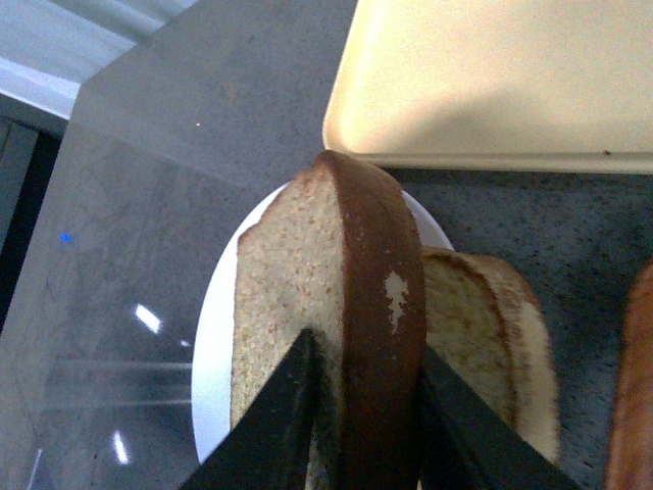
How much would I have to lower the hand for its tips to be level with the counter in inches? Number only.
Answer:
3.9
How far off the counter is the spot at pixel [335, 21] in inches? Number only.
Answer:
0.0
